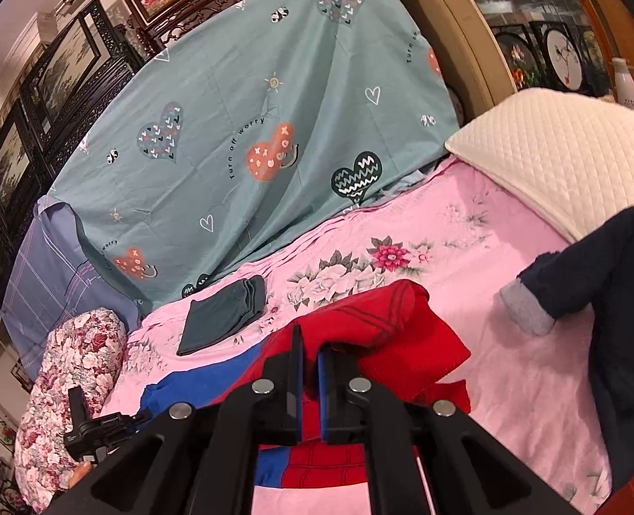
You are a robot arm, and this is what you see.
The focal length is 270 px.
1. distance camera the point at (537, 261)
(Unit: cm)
Around 27.4 cm.
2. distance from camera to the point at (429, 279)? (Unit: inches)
16.6 in.
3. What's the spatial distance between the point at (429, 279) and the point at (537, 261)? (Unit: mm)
I'd say 186 mm.
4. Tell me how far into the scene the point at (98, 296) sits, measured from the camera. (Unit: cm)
The depth is 78.1 cm.
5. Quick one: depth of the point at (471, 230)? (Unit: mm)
The depth is 473 mm.
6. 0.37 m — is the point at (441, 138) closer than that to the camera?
no
